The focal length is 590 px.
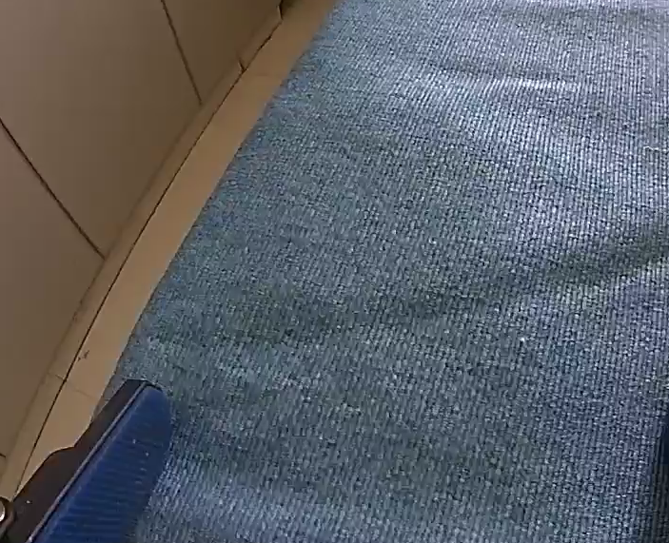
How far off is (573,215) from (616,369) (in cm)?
3.9

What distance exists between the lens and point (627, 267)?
120mm

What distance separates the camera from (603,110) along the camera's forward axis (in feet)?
0.480

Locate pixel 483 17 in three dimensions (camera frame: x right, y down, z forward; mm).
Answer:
(47, -82, 171)

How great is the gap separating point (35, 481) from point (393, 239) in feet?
0.295

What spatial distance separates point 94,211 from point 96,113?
0.165 metres

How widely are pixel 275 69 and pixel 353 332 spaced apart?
1260 mm

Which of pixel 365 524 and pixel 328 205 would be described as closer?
pixel 365 524

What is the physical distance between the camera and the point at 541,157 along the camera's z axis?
138 mm

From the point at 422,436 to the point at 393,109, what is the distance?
8.7 centimetres

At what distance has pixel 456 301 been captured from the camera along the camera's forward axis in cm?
12.1

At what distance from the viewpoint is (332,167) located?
145 millimetres

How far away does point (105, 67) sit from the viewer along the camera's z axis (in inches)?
33.65

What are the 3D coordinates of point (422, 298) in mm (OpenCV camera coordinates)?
(18, 6, 123)

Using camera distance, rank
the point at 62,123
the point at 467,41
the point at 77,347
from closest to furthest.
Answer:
the point at 467,41 → the point at 62,123 → the point at 77,347

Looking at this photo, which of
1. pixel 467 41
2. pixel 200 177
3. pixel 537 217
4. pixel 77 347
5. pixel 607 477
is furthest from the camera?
pixel 200 177

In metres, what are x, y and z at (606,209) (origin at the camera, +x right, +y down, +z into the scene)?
(0.065, -0.014, 0.129)

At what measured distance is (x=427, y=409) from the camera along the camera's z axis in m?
0.111

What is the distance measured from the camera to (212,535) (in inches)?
4.06

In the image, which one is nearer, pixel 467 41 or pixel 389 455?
pixel 389 455

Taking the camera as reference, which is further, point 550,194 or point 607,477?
point 550,194

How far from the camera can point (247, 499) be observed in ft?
0.348

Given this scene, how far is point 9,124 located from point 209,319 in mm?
748
